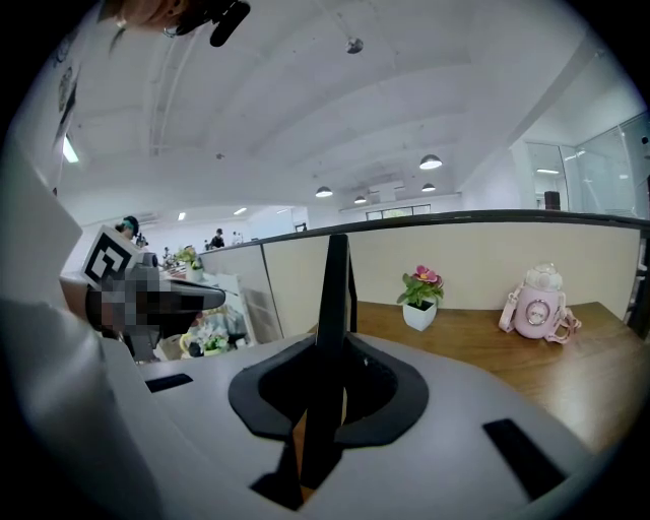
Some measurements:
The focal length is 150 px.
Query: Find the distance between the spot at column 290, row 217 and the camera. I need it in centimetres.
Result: 532.5
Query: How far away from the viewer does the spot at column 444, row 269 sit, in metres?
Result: 0.378
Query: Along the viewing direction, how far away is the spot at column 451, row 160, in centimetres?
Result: 339.0
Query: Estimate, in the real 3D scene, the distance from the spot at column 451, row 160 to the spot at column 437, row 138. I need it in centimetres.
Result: 93.8
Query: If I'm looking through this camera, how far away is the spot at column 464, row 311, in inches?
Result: 13.8
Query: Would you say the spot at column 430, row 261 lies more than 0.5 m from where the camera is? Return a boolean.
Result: False
